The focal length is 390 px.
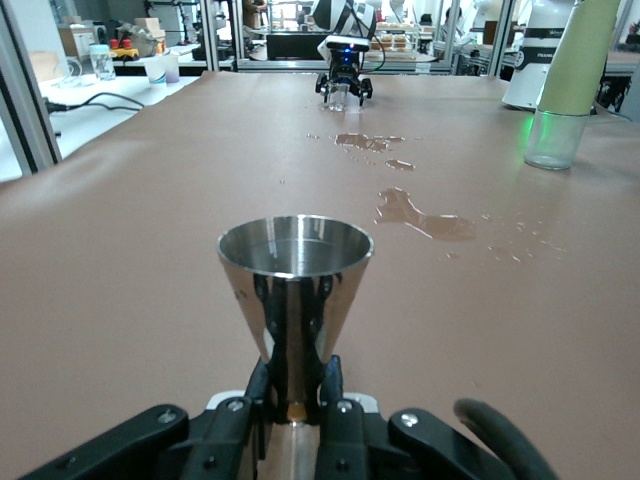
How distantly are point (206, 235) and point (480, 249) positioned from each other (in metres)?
0.284

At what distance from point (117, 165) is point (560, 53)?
68.0cm

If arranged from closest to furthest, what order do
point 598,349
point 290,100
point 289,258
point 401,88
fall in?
point 289,258
point 598,349
point 290,100
point 401,88

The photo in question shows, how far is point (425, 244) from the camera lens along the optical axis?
39.9 centimetres

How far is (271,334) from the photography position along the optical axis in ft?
0.369

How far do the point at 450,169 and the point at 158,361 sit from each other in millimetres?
501

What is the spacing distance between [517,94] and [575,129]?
0.499m

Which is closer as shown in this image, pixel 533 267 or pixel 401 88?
pixel 533 267

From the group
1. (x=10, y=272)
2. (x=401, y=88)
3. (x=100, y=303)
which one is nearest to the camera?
(x=100, y=303)

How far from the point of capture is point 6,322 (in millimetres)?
290

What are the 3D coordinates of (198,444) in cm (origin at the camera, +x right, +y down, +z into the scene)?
(-3.0, 4.9, 9.4)

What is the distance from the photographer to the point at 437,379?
0.250 metres

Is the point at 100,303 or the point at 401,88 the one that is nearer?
the point at 100,303

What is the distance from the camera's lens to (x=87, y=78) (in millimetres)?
1432

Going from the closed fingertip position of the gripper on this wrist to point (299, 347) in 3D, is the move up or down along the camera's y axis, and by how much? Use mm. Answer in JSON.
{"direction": "up", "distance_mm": 32}

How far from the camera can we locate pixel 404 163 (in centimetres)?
62.3

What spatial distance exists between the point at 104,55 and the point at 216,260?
148.6cm

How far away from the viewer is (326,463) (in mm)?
87

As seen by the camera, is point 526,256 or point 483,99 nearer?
point 526,256

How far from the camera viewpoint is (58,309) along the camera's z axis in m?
0.303

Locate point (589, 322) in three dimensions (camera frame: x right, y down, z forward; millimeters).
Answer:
(208, 61, 299)

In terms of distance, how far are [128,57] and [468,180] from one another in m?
2.162

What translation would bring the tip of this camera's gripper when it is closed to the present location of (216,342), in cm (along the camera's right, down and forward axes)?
(-6.6, 0.8, 11.1)

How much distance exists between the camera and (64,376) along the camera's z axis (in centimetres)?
24.7

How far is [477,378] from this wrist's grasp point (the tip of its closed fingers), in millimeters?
143

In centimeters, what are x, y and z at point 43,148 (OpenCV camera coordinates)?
(-38.0, -13.0, 52.2)

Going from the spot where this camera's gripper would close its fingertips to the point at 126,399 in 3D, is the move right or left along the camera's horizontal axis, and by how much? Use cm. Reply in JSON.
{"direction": "left", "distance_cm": 10.9}
